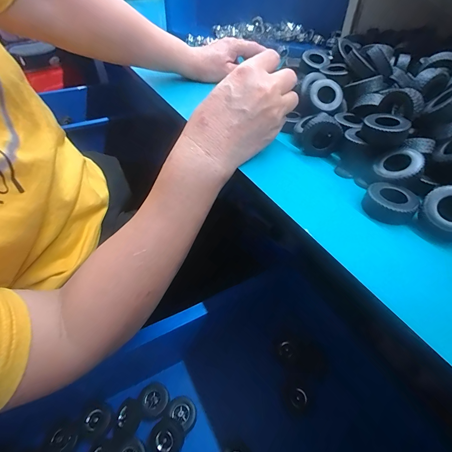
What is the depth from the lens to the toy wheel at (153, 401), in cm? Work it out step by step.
Edge pixels: (153, 382), (153, 420)
True span across the view ≈ 4.8 cm
Span in pixels = 420 - 382 = 38 px
Focal length ≈ 270 px
Distance from the camera = focal length × true span / span in pixels = 270 × 4.8 / 38 = 34.1 cm
